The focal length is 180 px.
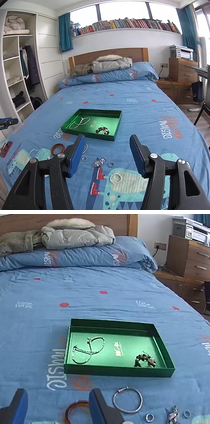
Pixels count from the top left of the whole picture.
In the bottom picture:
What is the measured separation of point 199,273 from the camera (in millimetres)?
1795

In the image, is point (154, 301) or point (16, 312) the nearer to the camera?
point (16, 312)

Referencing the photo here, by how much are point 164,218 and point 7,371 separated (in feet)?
7.263

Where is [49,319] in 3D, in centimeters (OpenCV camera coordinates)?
(-20.7, -0.2, 63.5)

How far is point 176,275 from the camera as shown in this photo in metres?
1.814

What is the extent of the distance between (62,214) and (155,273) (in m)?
1.090

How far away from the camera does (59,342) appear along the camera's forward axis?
52.4 centimetres

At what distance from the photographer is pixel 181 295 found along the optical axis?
1.872m

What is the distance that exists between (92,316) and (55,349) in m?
0.243

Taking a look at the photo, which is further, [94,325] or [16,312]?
[16,312]

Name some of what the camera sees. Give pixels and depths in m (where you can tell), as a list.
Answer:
- green tray (118, 373): 0.428 m
- silver bangle (127, 403)
- amber bangle (79, 417)
- dark bead bracelet (144, 360)
- silver bead necklace (88, 349)

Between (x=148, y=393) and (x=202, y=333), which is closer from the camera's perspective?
(x=148, y=393)

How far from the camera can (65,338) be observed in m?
0.540

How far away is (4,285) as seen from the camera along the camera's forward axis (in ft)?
3.109

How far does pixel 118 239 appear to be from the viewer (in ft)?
5.051

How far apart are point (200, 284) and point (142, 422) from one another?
1.983 meters

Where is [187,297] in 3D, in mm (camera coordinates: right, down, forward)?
(984, -283, 1900)

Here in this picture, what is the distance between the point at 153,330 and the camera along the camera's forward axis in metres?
0.613
